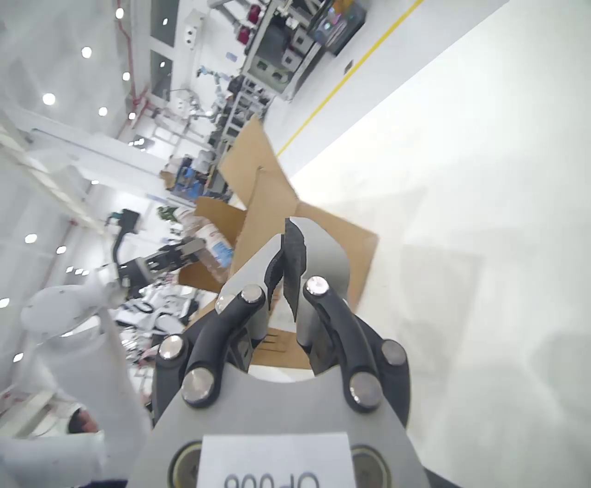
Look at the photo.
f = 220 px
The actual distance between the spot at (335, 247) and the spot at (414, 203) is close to 279 millimetres.
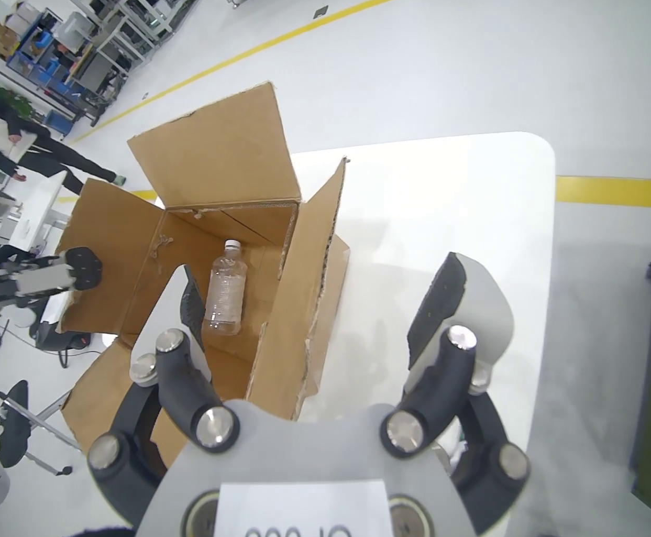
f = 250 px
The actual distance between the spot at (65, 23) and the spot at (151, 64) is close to 1555 millimetres.
